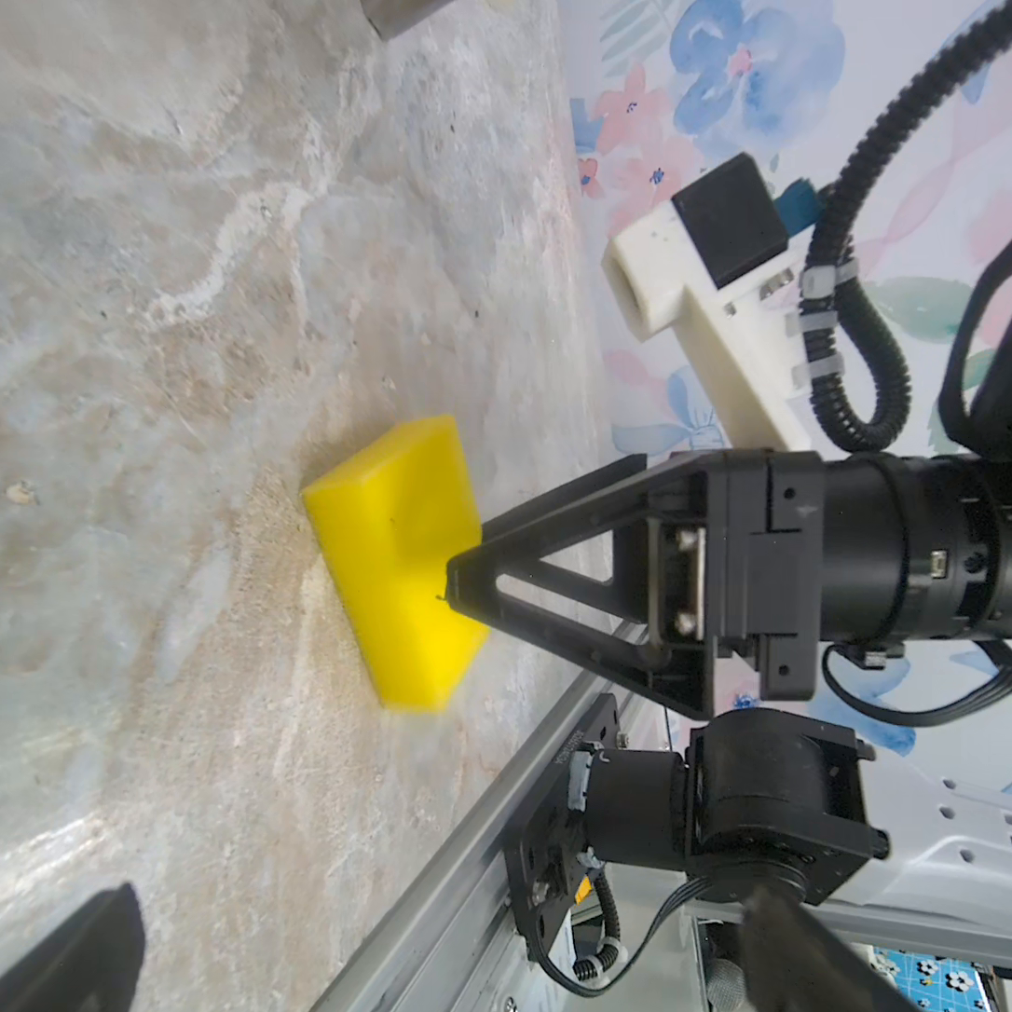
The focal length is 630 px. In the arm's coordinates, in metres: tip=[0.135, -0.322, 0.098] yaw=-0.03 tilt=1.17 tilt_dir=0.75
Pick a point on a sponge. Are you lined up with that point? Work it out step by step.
Sponge: at (397, 560)
Going straight down, the gripper lands at: (85, 866)
Error right in the picture ≈ 0.080 m
Error up in the picture ≈ 0.077 m
Picture right, in the arm's axes = (cos(yaw), sin(yaw)) = (cos(-0.03), sin(-0.03)) = (1.000, -0.030)
Picture up, in the arm's axes = (-sin(yaw), cos(yaw)) = (0.030, 1.000)
Move = error right × picture right + error up × picture up = 0.080 × (1.000, -0.030) + 0.077 × (0.030, 1.000) = (0.082, 0.075) m
New position = tip + move = (0.135, -0.322) + (0.082, 0.075) = (0.217, -0.247) m
Length of the move = √(0.082² + 0.075²) = 0.111 m
Lined up (within 0.02 m)? 0.111 ≥ 0.02, so no
